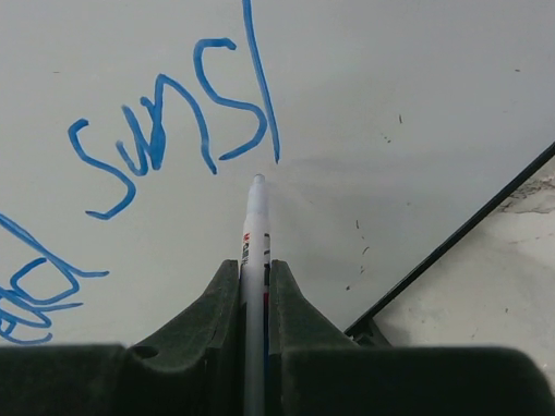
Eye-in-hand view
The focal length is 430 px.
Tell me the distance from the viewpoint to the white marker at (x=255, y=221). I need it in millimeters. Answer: 158 mm.
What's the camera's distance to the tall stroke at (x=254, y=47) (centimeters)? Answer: 17.2 cm.
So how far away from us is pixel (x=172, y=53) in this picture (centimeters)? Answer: 17.1 cm.
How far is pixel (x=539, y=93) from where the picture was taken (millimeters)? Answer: 191 mm.
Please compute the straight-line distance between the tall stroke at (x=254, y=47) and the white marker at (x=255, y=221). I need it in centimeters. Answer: 7.1 cm.
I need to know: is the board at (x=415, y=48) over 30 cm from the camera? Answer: No.
